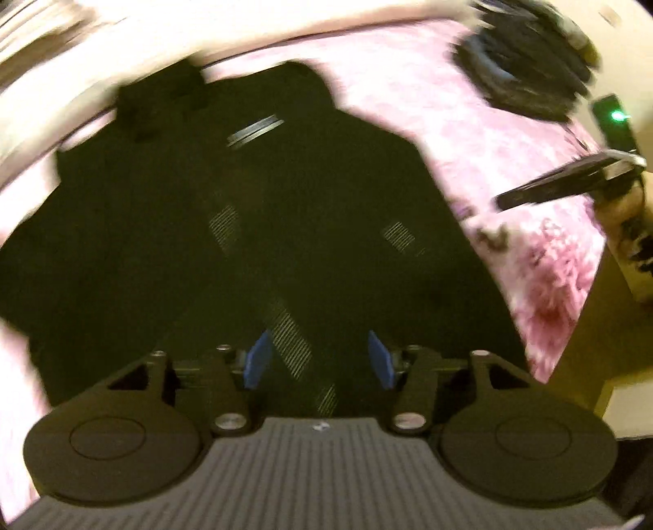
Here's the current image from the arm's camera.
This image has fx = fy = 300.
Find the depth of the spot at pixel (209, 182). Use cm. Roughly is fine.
33
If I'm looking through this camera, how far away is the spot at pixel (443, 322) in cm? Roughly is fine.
30
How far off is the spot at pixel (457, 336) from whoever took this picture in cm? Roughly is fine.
29
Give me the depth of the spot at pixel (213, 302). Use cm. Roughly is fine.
28
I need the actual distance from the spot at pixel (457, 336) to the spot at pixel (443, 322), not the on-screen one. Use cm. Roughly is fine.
2
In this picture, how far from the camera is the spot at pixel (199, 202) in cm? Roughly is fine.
31
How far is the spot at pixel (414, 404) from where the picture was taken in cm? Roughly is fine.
7
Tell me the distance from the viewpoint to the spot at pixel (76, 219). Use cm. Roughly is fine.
27
